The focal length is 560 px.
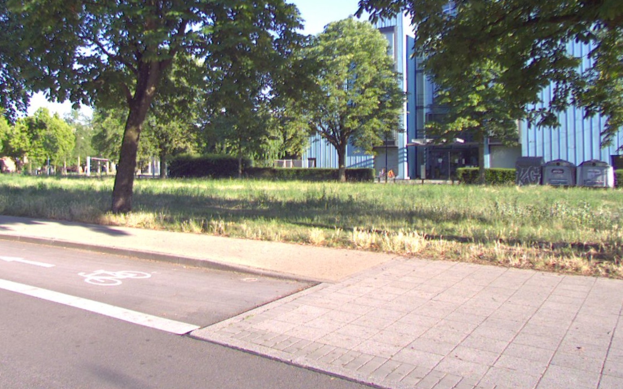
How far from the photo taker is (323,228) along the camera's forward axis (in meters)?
10.7

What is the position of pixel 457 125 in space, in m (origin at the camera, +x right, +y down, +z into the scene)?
(7.57, -3.59, 31.20)

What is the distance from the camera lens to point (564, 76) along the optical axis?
13065 millimetres

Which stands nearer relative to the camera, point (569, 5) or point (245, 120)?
point (569, 5)

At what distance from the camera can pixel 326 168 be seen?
174 ft

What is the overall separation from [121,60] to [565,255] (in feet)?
34.7

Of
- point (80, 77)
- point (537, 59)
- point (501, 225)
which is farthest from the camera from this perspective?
point (537, 59)

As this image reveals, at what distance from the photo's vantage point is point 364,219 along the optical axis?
12134 millimetres

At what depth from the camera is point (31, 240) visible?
368 inches

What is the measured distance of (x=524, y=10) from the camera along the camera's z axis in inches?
498

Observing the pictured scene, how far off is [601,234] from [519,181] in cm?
2392

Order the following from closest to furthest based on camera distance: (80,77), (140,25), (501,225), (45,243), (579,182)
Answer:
1. (45,243)
2. (140,25)
3. (501,225)
4. (80,77)
5. (579,182)

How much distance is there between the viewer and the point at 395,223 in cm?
1151

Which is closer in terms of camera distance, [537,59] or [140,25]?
[140,25]

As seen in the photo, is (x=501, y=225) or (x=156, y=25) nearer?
(x=156, y=25)

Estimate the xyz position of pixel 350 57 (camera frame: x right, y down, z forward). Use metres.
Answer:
(2.23, -7.92, 33.61)

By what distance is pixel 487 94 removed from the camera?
31.2m

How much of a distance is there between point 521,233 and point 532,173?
24.6 metres

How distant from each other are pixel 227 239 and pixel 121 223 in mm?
3279

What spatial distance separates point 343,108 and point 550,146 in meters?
18.1

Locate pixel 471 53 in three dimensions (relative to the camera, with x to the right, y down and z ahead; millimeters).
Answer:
(3295, -2897, 12329)

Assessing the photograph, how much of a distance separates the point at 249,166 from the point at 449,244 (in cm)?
4096

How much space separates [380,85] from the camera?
35.1 metres
